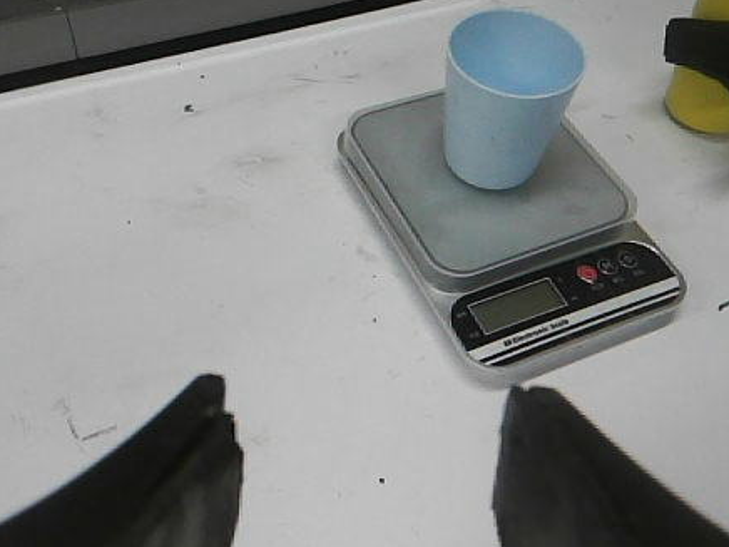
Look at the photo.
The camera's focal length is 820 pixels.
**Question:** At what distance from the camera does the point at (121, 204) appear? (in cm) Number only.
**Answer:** 51.3

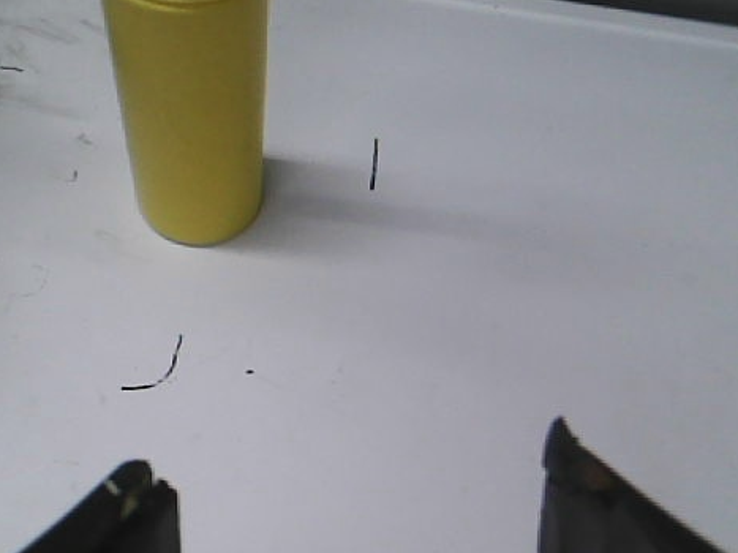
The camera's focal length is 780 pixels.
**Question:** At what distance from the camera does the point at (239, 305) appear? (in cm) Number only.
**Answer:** 37.2

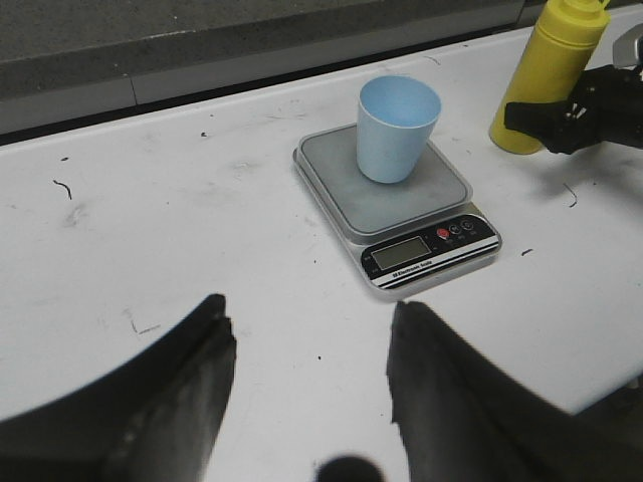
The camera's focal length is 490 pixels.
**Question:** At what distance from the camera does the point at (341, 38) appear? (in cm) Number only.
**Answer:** 64.0

